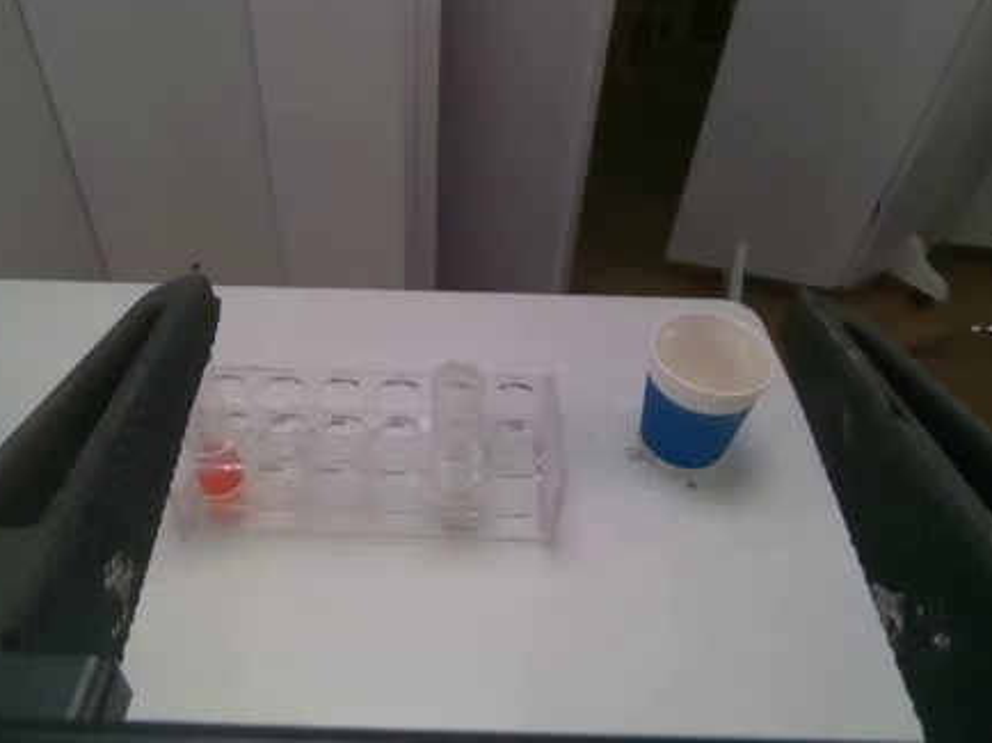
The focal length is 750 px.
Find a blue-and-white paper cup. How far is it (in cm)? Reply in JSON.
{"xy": [712, 364], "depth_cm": 48.7}
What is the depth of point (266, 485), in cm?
43.6
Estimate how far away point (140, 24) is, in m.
1.274
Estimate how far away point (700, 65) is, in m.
2.643
